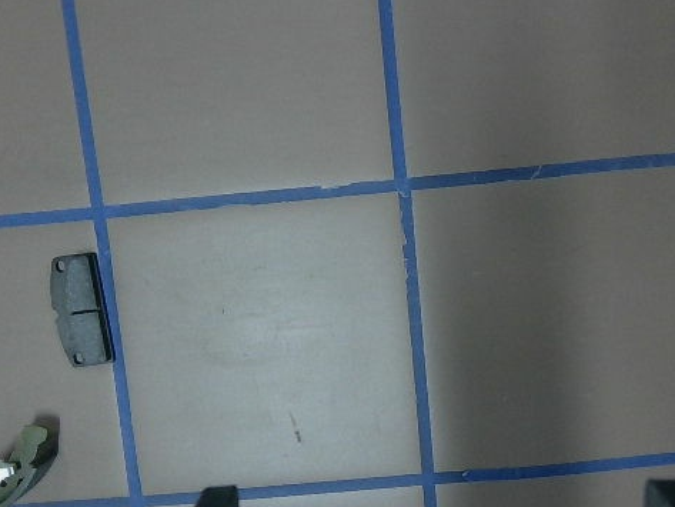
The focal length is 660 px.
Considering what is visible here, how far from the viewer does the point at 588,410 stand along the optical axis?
516 millimetres

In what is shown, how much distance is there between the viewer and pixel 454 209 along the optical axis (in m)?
0.510

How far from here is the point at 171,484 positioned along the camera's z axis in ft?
1.818

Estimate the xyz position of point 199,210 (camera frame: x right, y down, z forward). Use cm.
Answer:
(-10.8, -3.3, 52.9)

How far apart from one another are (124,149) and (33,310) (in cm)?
15.0

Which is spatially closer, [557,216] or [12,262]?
[557,216]

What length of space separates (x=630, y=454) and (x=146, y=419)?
393 millimetres

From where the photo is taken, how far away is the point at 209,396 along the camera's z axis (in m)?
0.544

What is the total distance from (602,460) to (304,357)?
255 mm

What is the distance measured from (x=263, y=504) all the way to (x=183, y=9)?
39.8cm

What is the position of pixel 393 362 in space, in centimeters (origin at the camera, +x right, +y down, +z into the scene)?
(4.5, 8.7, 52.7)

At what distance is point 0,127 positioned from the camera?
1.758 ft

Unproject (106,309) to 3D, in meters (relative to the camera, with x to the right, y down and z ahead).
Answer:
(-0.183, 0.044, 0.542)

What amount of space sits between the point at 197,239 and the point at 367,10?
219mm

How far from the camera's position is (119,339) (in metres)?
0.545

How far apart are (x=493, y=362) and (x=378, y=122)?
8.24 inches

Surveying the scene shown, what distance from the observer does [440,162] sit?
50.8 centimetres

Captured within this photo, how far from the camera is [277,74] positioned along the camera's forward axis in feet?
1.680

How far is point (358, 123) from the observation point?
51.0 cm

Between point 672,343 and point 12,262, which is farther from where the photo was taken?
point 12,262

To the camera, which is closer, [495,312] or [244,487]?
[495,312]
